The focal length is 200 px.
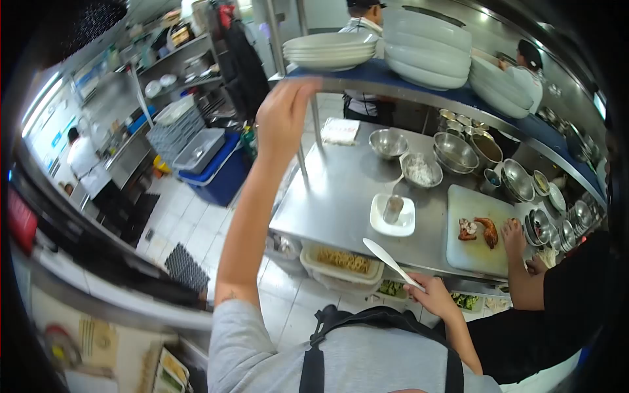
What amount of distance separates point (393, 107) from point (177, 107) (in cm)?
189.0

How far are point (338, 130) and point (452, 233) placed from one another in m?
0.688

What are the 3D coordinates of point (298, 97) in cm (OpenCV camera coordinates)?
(-2.4, -14.3, 23.9)

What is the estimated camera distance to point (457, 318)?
273 mm

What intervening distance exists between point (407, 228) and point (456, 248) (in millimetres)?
190

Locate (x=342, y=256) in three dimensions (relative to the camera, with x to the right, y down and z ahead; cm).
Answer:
(12.0, 23.2, 90.2)

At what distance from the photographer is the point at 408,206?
2.045 feet

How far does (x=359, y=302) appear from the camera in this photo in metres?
1.276

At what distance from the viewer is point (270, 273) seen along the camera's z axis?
1.476 metres

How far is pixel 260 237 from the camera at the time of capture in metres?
0.300

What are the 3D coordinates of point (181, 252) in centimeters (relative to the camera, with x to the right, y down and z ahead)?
(-132.1, 46.3, 162.0)

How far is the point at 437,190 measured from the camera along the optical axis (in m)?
0.720

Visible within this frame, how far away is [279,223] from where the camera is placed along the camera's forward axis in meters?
0.714

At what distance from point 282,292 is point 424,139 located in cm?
172.0

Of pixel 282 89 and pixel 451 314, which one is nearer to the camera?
pixel 282 89

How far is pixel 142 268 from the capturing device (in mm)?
1467

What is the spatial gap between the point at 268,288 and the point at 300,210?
0.900 meters

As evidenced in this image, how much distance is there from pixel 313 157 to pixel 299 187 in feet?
0.527

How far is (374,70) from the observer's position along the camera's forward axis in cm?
42.6
